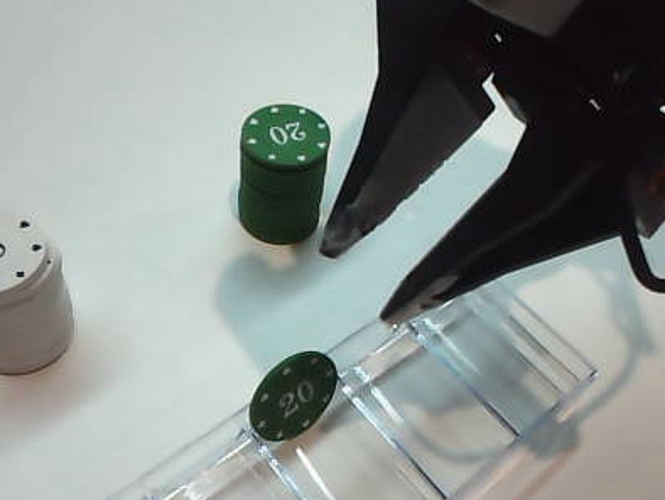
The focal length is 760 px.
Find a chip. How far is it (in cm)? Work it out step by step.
Pixel: (292, 397)
Edge pixels: (264, 438), (321, 353)
Apparent span = √((321 - 264)² + (438 - 353)²) = 102 px
Physical span ≈ 3.8 cm
Distance = focal length × physical span / apparent span = 760 × 3.8 / 102 = 28.3 cm
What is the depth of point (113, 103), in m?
0.399
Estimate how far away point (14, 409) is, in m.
0.290
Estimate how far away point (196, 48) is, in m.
0.437
